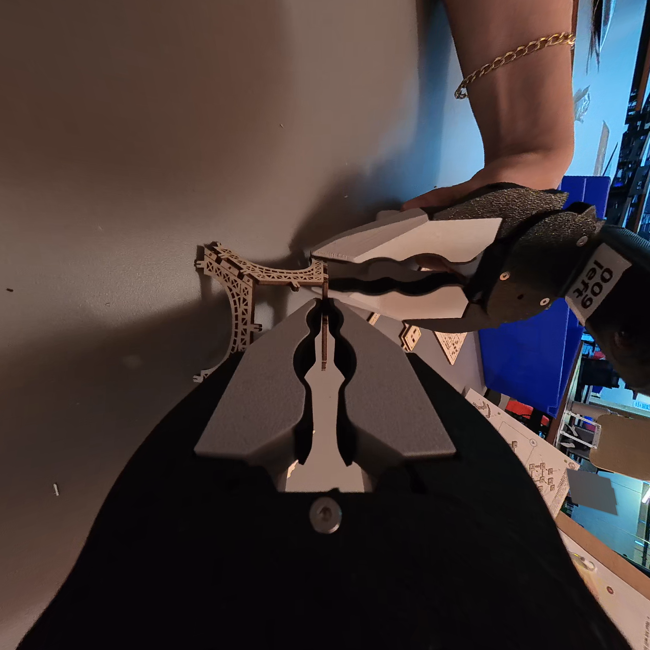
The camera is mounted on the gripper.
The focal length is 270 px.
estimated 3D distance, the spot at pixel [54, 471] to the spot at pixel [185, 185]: 126 millimetres.
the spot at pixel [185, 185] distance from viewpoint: 118 millimetres.
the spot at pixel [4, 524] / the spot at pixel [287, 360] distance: 120 millimetres.
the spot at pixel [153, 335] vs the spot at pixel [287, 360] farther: The spot at pixel [153, 335].
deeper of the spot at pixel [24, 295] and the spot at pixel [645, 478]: The spot at pixel [645, 478].
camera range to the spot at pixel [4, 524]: 98 millimetres.
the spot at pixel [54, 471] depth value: 105 millimetres.
